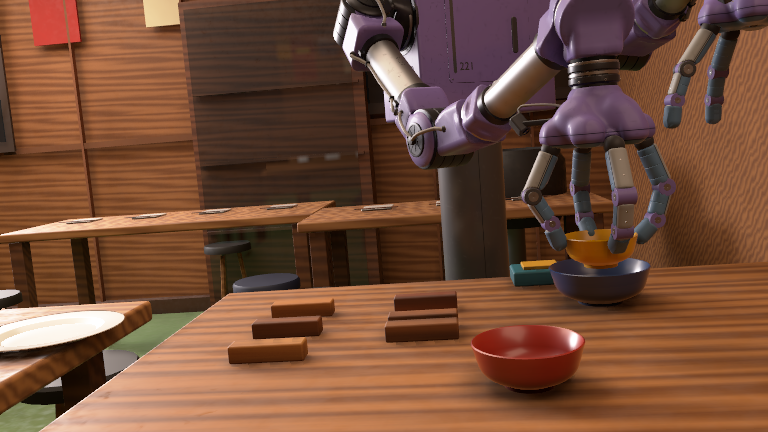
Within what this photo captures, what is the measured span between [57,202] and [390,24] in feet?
13.865

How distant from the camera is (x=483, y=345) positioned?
2.519 ft

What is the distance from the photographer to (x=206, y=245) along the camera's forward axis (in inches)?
173.27

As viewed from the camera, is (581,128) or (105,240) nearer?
(581,128)

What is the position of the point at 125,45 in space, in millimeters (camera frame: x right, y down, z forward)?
(-1763, -1163, 4671)

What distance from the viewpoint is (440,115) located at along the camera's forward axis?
3.596 ft

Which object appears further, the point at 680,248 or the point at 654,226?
the point at 680,248

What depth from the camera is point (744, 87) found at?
240.6 centimetres

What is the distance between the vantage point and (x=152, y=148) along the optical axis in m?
4.738

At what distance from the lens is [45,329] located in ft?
4.594

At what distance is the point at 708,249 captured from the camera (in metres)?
2.854

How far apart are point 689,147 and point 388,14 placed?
6.912ft

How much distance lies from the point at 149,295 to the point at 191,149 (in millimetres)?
1089

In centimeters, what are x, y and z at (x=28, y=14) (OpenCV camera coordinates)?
(-244.4, -138.5, 470.8)

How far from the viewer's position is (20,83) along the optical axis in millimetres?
4771

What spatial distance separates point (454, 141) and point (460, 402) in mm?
477

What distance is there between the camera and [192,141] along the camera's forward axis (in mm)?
4706

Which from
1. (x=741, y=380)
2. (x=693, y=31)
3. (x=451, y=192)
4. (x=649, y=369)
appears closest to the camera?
(x=741, y=380)

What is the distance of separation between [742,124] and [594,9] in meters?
1.957

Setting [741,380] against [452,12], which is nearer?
[741,380]

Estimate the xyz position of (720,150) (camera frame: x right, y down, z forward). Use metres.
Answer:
(1.305, -0.254, 2.656)

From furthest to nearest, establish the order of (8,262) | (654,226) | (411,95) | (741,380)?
(8,262) → (411,95) → (654,226) → (741,380)

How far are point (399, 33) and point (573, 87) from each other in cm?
59.3
